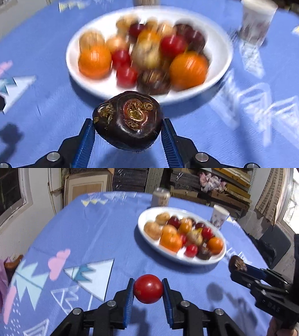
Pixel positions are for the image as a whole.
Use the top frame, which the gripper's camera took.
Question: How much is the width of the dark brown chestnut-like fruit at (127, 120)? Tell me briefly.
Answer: Roughly 4.6 cm.

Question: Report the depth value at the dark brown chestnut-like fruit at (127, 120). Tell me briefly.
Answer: Maybe 10.9 cm.

